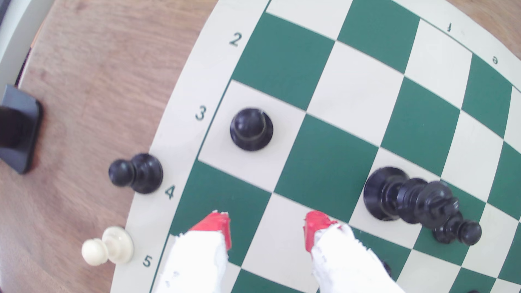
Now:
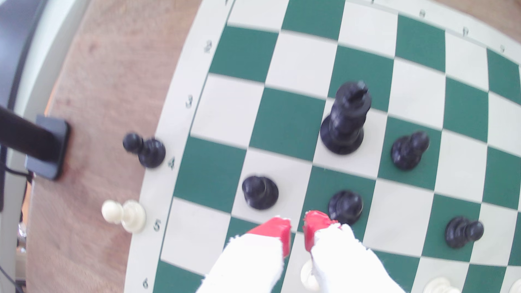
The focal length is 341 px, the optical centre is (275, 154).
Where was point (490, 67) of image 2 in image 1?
out of view
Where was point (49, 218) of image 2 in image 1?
[19, 216]
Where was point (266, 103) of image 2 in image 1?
[304, 138]
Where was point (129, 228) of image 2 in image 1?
[114, 261]
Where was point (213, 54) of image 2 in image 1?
[241, 53]
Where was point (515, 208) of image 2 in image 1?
[515, 285]
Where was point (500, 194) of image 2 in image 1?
[508, 272]
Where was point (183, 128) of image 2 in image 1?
[189, 149]
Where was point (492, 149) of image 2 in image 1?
[517, 228]
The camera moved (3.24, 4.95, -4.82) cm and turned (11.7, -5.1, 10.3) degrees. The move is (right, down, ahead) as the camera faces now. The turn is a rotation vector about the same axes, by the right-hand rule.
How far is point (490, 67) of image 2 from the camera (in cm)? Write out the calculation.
Match in image 1: out of view, so can't triangulate
Depth by eye ≈ 18.8 cm
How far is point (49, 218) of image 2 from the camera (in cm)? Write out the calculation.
Match in image 1: (19, 216)
Lens distortion: too large to triangulate
Depth by eye ≈ 19.8 cm
